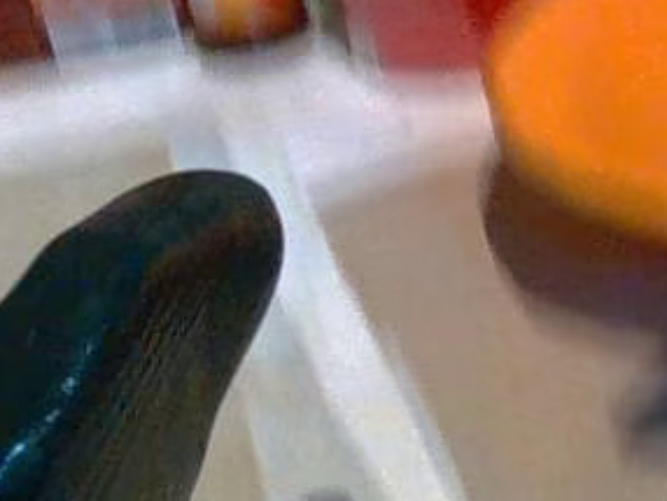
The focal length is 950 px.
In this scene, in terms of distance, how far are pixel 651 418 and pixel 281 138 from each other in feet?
0.713

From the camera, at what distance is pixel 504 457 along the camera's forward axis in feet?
0.712

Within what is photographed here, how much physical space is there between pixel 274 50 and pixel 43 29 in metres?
0.128

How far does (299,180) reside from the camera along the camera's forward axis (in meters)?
0.355

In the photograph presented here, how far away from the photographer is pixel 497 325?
25.7 centimetres

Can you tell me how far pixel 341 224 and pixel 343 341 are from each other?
0.064 m

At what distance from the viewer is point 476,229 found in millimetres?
296

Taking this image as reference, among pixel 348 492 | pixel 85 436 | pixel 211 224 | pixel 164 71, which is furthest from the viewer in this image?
pixel 164 71

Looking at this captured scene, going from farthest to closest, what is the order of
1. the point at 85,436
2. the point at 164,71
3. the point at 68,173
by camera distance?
the point at 164,71 → the point at 68,173 → the point at 85,436

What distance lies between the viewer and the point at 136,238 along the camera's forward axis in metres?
0.080

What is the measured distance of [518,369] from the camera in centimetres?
24.0

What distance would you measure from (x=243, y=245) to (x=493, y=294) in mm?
181

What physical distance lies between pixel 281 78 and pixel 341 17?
1.64 inches

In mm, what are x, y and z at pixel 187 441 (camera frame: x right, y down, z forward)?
(-12, 16, 87)

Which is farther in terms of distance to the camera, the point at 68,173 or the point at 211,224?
the point at 68,173

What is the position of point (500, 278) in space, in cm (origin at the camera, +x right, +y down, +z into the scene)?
(4.9, 0.8, 27.3)

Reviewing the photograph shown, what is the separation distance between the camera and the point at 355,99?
1.366 feet

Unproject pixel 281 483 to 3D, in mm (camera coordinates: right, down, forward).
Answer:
(-11, 52, 226)

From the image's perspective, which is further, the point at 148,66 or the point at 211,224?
the point at 148,66

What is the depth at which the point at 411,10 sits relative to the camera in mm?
409

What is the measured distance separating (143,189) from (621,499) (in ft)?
0.472

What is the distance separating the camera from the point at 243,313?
9.8cm
